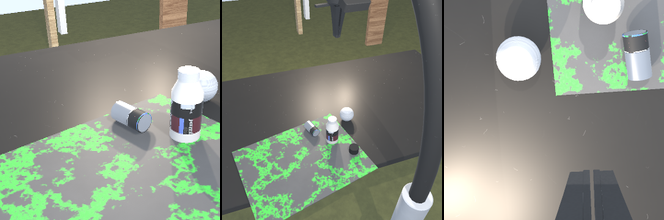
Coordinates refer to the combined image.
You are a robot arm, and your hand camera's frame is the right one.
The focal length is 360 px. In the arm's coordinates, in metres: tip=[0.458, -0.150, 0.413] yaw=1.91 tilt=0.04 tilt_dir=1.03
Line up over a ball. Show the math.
Ball: pixel (518, 58)
Spot straight below the gripper: (578, 23)
Offset right in the image ≈ -0.075 m
Offset up in the image ≈ -0.031 m
Image right, in the arm's axes = (cos(yaw), sin(yaw)) = (cos(1.91), sin(1.91)) = (-0.333, 0.943)
Image up, in the arm's axes = (-sin(yaw), cos(yaw)) = (-0.943, -0.333)
Move = offset right × image right + offset up × image up = -0.075 × (-0.333, 0.943) + (-0.031) × (-0.943, -0.333) = (0.054, -0.060) m
New position = tip + move = (0.458, -0.150) + (0.054, -0.060) = (0.512, -0.210) m
Distance to move = √(0.054² + (-0.060)²) = 0.081 m
Lined up before moving (within 0.02 m)? 0.081 ≥ 0.02, so no
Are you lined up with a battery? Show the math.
Battery: pixel (637, 55)
Spot straight below the gripper: (578, 23)
Offset right in the image ≈ 0.073 m
Offset up in the image ≈ -0.037 m
Image right, in the arm's axes = (cos(yaw), sin(yaw)) = (cos(1.91), sin(1.91)) = (-0.333, 0.943)
Image up, in the arm's axes = (-sin(yaw), cos(yaw)) = (-0.943, -0.333)
Move = offset right × image right + offset up × image up = 0.073 × (-0.333, 0.943) + (-0.037) × (-0.943, -0.333) = (0.011, 0.081) m
New position = tip + move = (0.458, -0.150) + (0.011, 0.081) = (0.469, -0.069) m
Distance to move = √(0.011² + 0.081²) = 0.082 m
Lined up (within 0.02 m)? 0.082 ≥ 0.02, so no
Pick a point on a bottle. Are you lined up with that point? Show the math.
Bottle: pixel (603, 10)
Spot straight below the gripper: (578, 23)
Offset right in the image ≈ 0.025 m
Offset up in the image ≈ 0.027 m
Image right, in the arm's axes = (cos(yaw), sin(yaw)) = (cos(1.91), sin(1.91)) = (-0.333, 0.943)
Image up, in the arm's axes = (-sin(yaw), cos(yaw)) = (-0.943, -0.333)
Move = offset right × image right + offset up × image up = 0.025 × (-0.333, 0.943) + 0.027 × (-0.943, -0.333) = (-0.034, 0.015) m
New position = tip + move = (0.458, -0.150) + (-0.034, 0.015) = (0.424, -0.135) m
Distance to move = √((-0.034)² + 0.015²) = 0.037 m
Lined up (within 0.02 m)? 0.037 ≥ 0.02, so no
